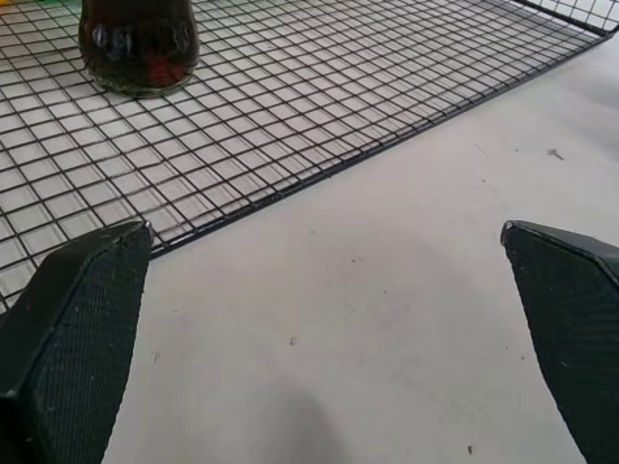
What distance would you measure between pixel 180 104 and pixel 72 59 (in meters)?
0.065

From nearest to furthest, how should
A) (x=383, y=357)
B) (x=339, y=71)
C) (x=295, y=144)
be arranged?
(x=383, y=357), (x=295, y=144), (x=339, y=71)

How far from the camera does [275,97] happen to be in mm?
240

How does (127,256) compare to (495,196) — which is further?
(495,196)

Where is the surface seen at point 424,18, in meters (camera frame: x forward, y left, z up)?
(0.352, -0.080, 0.149)

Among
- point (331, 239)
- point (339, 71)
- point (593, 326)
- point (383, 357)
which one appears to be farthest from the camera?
point (339, 71)

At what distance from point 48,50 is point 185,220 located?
141 millimetres

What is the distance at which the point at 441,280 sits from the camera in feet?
0.557

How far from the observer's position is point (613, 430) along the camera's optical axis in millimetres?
73

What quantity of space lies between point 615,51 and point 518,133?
0.546 feet

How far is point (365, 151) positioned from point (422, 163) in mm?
25

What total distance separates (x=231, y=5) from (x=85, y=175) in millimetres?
187

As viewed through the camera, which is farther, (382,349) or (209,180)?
(209,180)

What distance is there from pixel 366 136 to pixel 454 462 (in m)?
0.139

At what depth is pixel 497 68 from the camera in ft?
0.985

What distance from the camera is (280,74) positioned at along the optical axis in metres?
0.257

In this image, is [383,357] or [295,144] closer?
[383,357]

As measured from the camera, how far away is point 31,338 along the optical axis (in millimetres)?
60

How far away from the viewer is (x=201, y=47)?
0.268 meters

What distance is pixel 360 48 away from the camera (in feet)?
0.971

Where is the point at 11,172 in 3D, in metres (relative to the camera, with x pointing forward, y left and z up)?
(0.177, 0.107, 0.021)

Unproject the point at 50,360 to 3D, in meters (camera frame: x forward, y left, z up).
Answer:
(0.061, 0.031, -0.015)

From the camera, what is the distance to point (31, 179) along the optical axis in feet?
0.576
